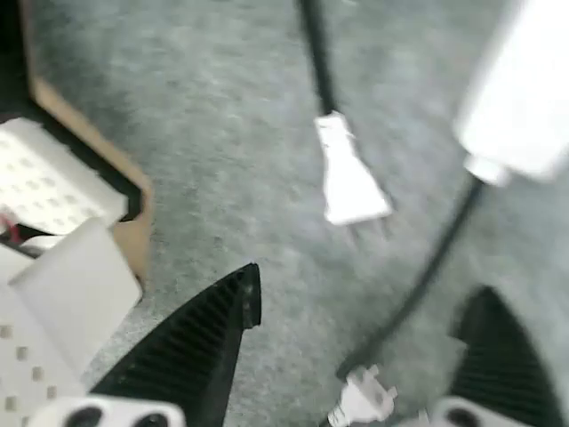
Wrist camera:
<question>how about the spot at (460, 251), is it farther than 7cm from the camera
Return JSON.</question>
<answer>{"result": true}</answer>
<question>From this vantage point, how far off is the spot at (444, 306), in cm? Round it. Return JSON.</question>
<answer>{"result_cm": 19}</answer>
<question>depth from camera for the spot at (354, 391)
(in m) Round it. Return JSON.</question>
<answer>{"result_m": 0.22}</answer>
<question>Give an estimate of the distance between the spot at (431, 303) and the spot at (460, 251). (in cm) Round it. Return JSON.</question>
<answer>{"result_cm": 3}</answer>
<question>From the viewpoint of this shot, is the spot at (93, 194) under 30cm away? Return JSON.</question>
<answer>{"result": true}</answer>
